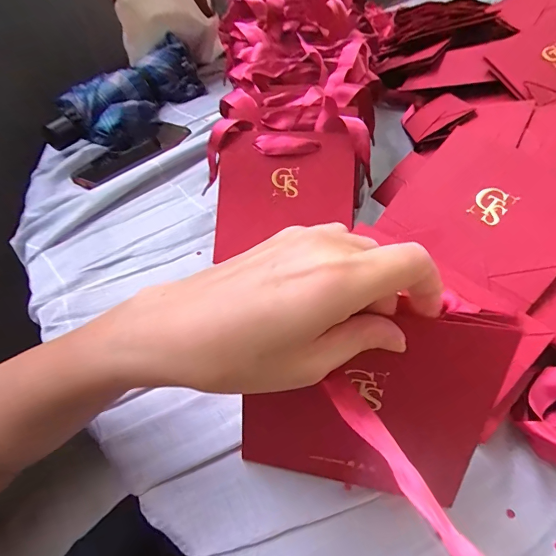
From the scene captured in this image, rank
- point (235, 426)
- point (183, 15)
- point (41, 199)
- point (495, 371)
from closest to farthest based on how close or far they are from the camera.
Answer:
1. point (495, 371)
2. point (235, 426)
3. point (41, 199)
4. point (183, 15)

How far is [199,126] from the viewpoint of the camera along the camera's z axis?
22.59 inches

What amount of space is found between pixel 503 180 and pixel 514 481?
0.235 meters

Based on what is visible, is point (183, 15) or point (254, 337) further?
point (183, 15)

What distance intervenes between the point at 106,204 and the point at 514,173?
0.425m

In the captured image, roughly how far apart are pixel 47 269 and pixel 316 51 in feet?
1.239

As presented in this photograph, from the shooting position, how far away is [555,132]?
1.248 feet

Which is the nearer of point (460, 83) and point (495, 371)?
point (495, 371)

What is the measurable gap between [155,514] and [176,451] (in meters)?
0.040

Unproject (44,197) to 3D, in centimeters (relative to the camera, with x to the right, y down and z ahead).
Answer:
(-27.8, -9.6, 45.6)

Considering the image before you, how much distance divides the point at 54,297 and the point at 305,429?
0.904 feet

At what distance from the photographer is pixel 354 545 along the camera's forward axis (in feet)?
0.774

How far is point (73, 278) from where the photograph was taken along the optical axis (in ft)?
1.266

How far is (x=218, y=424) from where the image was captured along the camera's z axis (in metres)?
0.286

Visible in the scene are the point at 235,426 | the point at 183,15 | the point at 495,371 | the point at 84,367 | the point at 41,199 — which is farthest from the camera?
the point at 183,15

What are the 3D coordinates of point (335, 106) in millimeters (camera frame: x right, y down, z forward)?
(60, -179, 400)

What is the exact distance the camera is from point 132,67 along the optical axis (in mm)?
582

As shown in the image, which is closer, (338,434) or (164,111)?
(338,434)

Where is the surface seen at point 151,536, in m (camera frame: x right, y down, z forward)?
(-0.142, 0.291, 0.431)

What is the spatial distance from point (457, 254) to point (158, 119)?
1.569 ft

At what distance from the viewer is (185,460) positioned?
0.272 m

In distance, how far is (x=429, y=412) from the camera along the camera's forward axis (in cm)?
21.6

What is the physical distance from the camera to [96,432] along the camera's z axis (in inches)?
11.30
